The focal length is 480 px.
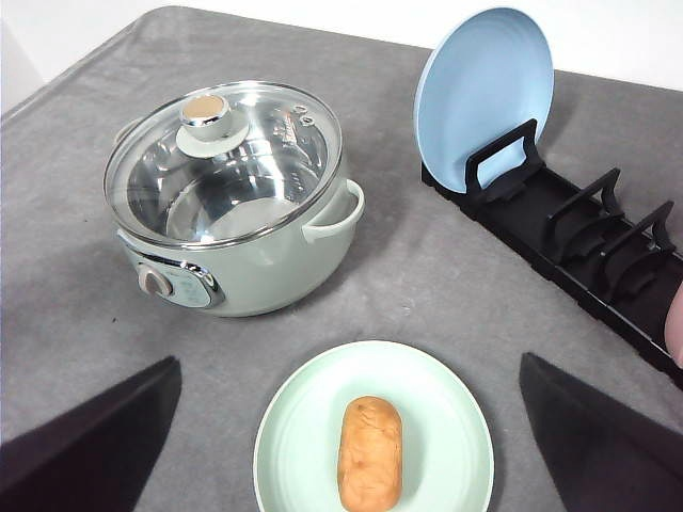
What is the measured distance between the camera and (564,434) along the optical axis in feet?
0.304

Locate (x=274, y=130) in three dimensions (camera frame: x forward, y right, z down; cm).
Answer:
(55.1, -8.7, -14.2)

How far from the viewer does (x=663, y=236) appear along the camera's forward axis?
49.1 cm

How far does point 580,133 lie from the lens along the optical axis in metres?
0.647

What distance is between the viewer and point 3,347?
533 mm

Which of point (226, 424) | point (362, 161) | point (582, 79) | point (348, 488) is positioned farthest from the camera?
point (582, 79)

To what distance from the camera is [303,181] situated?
56.7 centimetres

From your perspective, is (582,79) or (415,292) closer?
(415,292)

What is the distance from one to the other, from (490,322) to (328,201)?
0.207 metres

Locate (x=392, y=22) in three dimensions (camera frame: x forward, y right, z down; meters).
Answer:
(0.817, 0.070, -0.391)

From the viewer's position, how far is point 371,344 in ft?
1.526

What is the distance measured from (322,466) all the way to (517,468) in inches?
6.46

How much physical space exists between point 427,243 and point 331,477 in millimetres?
273

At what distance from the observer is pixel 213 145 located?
449mm

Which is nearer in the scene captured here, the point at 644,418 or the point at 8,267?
the point at 644,418

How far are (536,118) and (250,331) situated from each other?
1.381 feet

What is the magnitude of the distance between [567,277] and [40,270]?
0.610 m

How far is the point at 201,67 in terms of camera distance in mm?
846

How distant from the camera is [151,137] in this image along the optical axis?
52.1cm

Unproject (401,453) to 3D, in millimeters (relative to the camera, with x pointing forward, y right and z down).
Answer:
(385, 41, 158)

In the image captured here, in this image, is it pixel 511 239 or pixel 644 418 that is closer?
pixel 644 418

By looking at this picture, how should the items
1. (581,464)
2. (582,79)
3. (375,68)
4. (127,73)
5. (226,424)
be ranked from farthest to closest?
(127,73), (375,68), (582,79), (226,424), (581,464)

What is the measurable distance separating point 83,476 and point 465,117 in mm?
549
